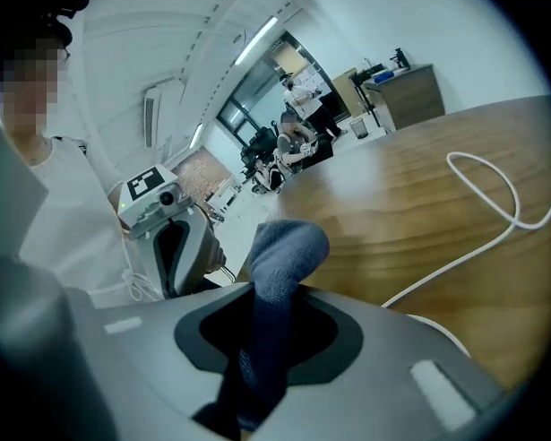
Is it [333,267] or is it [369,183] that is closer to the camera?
[333,267]

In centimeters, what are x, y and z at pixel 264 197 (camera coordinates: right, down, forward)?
(-21.9, -46.7, 273.5)

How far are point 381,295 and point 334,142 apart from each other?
2.983 m

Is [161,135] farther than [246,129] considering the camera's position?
No

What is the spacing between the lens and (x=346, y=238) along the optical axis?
0.167 m

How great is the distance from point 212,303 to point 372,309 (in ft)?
0.281

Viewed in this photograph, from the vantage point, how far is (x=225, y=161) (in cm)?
449.6

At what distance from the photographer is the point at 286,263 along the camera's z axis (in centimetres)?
9.1

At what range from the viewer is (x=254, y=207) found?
274.3 cm

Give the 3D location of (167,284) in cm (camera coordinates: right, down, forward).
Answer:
(-8.8, 5.3, 8.8)

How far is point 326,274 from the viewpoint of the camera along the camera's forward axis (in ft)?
0.507

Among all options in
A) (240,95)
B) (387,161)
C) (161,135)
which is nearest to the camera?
(387,161)

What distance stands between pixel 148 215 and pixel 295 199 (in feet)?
0.956

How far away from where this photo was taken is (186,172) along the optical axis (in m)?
3.994

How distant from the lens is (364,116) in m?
2.162

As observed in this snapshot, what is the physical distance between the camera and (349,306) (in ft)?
0.204

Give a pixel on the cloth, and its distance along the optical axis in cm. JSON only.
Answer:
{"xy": [286, 250], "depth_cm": 9.7}

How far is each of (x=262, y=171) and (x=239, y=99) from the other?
2957 millimetres
